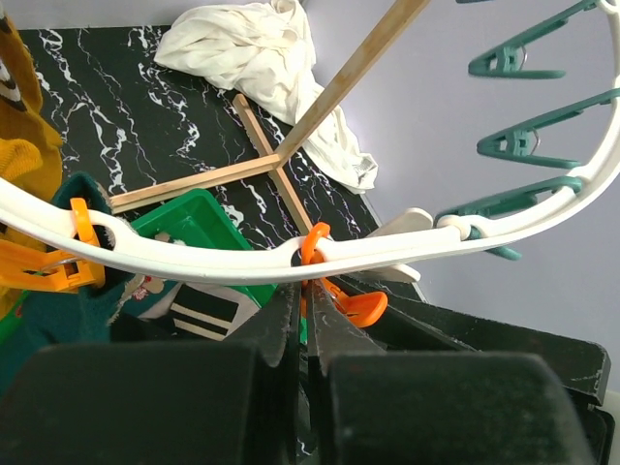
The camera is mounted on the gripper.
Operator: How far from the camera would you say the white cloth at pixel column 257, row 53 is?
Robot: Around 63.2 cm
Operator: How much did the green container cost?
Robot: I can't tell what the green container cost from the photo.
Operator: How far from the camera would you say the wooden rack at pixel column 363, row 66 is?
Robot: Around 43.6 cm
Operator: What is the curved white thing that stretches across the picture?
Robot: It is the rim of a plastic hanger with clips attached to it for hanging laundry.
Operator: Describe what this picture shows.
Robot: A curved white hanger with orange and green clips is in front of a robot's dark gripper, with a wooden stand, a crumpled white cloth and a green container holding fabric on a black marbled surface behind it.
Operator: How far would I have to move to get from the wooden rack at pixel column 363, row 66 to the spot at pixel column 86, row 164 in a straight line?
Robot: Around 37.8 cm
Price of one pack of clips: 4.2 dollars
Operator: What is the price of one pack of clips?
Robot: One pack of clips is priced at 4.2 dollars.
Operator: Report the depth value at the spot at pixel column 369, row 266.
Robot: Around 12.4 cm
